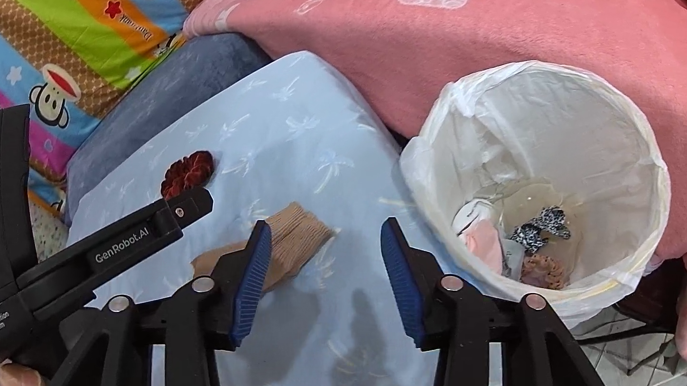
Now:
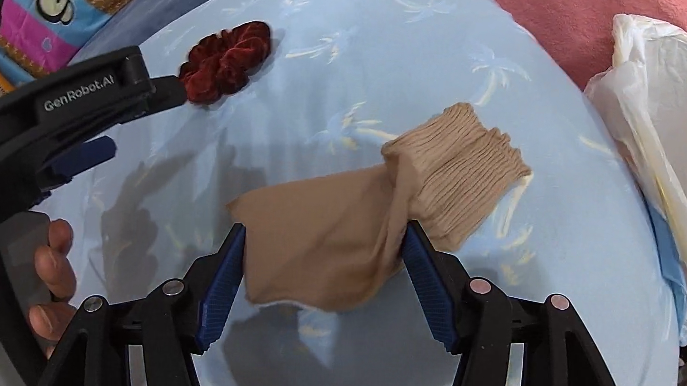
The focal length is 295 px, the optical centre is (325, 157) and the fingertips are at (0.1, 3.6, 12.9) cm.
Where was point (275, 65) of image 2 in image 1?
[216, 178]
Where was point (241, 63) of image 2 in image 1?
[195, 182]
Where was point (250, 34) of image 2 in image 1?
[199, 161]
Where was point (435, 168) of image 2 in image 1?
[280, 237]
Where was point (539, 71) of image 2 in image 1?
[364, 158]
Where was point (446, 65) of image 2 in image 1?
[304, 168]
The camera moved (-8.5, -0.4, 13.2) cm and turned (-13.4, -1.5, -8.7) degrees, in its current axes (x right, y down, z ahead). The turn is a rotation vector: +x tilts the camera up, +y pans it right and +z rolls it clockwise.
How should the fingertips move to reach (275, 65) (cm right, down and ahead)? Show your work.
Same point in image 1: (216, 178)
Lens distortion: too large to triangulate
Estimated depth ≈ 21.4 cm
Right of the camera ≈ -3.8 cm
Down from the camera ≈ -7.0 cm
From the fingertips = (right, down, depth) - fingertips = (-3.8, -7.0, 21.4) - (0.1, 3.6, 12.9) = (-3.9, -10.6, 8.5) cm
Is that point where the fingertips would close? no
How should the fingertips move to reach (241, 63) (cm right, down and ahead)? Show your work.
Same point in image 1: (195, 182)
Lens distortion: too large to triangulate
Estimated depth ≈ 19.6 cm
Right of the camera ≈ -6.0 cm
Down from the camera ≈ -6.7 cm
From the fingertips = (right, down, depth) - fingertips = (-6.0, -6.7, 19.6) - (0.1, 3.6, 12.9) = (-6.1, -10.3, 6.7) cm
Is that point where the fingertips would close? no
